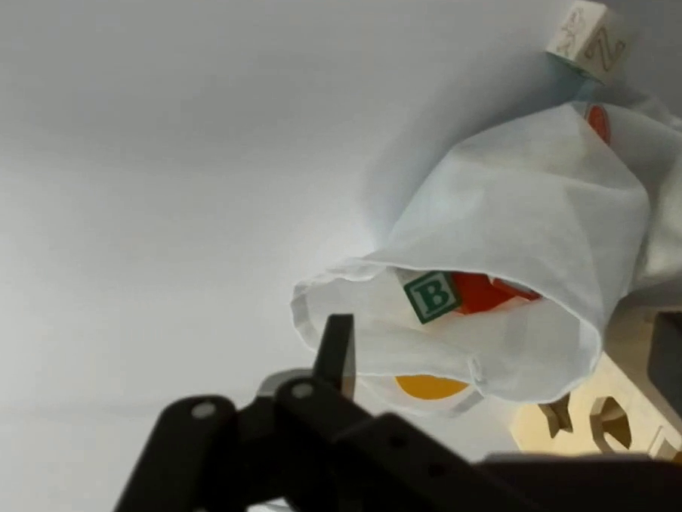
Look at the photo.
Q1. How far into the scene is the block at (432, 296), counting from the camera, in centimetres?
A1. The camera is 31.5 centimetres from the block at (432, 296).

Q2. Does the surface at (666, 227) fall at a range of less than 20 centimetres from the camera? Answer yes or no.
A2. No

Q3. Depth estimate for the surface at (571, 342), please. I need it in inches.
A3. 11.9 inches or so.

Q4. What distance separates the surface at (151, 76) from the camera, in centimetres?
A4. I'd estimate 28.1 centimetres.

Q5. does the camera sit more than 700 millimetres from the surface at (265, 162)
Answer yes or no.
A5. No

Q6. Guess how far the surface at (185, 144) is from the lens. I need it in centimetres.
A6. 30.0 centimetres, roughly.

